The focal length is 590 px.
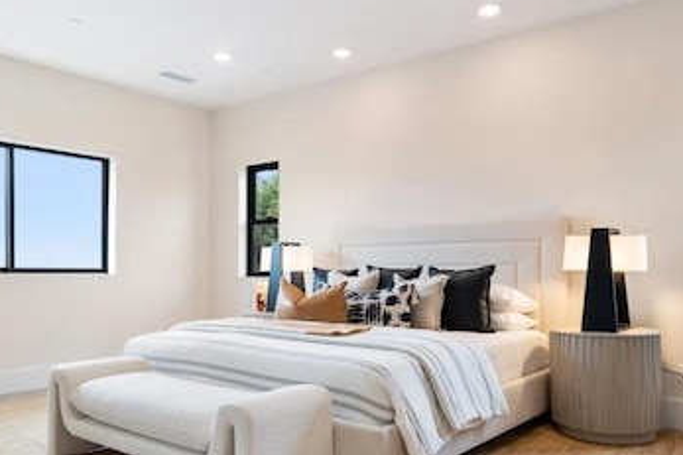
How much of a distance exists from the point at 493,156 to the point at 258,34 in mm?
1992

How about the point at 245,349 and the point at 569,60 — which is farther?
the point at 569,60

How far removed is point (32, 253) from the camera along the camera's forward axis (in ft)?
16.8

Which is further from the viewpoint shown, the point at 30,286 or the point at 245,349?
the point at 30,286

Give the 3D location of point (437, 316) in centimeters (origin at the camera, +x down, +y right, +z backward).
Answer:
(58, 62, -380)

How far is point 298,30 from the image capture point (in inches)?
175

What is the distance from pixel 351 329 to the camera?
341cm

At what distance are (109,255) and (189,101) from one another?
1816 mm

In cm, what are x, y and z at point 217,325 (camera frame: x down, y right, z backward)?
(64, -81, -377)

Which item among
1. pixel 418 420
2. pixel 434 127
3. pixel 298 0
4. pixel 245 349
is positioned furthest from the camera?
pixel 434 127

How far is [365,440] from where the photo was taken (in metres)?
2.44

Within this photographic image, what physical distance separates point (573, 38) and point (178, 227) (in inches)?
162

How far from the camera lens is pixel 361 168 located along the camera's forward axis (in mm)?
5325

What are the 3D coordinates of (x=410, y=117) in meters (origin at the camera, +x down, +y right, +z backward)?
(-0.91, 0.57, -5.03)

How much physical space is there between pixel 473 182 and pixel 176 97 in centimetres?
324

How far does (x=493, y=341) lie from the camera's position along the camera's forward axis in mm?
3391

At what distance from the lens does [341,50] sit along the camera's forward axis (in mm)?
4848

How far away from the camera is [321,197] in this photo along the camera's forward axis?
18.4ft

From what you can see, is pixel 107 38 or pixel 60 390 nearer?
pixel 60 390

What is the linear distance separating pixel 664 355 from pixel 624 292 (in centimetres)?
46

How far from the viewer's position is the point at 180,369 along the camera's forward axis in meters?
3.26

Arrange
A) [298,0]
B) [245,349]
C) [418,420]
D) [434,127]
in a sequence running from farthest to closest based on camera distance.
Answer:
[434,127] > [298,0] > [245,349] > [418,420]

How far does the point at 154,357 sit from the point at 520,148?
9.68 feet
